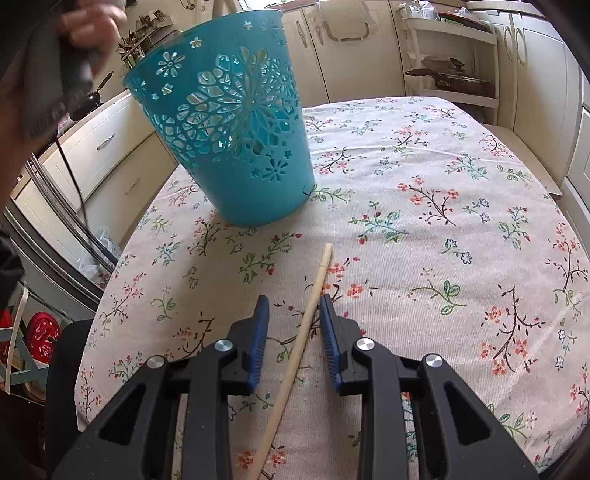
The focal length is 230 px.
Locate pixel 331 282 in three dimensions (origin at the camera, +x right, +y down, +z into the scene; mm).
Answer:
(24, 22, 141)

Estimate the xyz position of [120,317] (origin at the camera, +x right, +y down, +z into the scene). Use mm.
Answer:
(-174, 70, 170)

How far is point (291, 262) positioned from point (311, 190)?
0.254 feet

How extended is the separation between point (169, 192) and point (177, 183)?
0.02 metres

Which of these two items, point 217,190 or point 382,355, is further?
point 217,190

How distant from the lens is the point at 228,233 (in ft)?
0.66

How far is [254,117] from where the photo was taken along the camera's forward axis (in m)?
0.12

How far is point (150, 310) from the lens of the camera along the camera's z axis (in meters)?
0.17

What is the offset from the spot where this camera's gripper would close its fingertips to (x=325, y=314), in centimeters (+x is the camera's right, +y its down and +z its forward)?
(1.3, -0.5, -2.7)

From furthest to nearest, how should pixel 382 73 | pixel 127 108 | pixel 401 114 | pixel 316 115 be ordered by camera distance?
pixel 127 108
pixel 382 73
pixel 316 115
pixel 401 114

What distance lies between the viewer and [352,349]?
7.5 cm

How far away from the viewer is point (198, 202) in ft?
0.83

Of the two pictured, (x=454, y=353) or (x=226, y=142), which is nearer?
(x=454, y=353)

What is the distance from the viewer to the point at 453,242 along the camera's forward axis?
0.13 m

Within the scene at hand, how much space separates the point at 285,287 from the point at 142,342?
13.1 centimetres

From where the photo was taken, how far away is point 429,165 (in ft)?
0.60

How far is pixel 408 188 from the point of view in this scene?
0.17 metres

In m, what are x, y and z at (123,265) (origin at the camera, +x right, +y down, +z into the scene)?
(-0.211, 0.022, 0.221)

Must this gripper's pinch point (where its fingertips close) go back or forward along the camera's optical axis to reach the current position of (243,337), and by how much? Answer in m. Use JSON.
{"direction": "back", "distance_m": 0.045}

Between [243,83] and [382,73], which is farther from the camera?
[382,73]

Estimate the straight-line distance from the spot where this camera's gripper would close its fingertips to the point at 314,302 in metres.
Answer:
0.01

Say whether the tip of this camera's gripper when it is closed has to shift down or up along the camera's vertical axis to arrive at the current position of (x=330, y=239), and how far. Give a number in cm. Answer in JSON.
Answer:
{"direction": "up", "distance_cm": 4.3}

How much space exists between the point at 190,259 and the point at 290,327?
119mm

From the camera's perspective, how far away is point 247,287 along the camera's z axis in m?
0.16

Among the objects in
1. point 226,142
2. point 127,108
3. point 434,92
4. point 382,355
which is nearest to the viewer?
point 382,355

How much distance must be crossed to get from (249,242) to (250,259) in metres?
0.02

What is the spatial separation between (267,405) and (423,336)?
9.1cm
